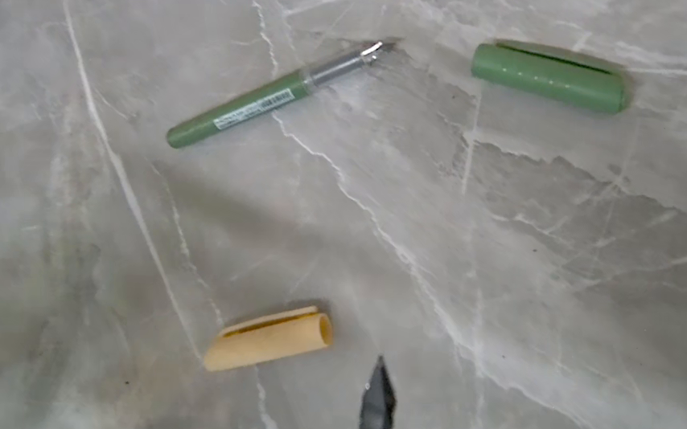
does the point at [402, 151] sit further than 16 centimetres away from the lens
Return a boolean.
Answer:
true
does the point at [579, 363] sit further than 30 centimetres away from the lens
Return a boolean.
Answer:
false
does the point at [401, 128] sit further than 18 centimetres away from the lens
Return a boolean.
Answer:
true
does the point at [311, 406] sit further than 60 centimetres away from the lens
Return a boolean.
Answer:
false
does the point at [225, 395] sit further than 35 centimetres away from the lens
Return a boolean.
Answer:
false
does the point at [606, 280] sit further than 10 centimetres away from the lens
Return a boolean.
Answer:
true
